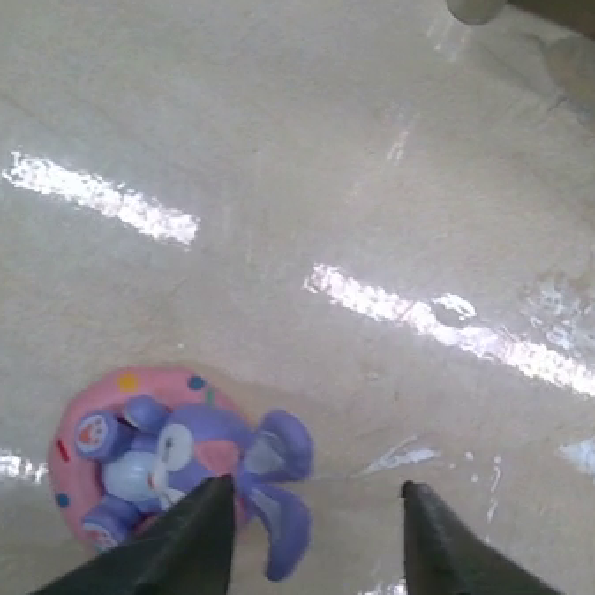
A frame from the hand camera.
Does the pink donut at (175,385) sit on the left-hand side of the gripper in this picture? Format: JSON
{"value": true}
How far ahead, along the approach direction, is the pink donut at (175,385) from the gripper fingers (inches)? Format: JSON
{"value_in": 2.1}
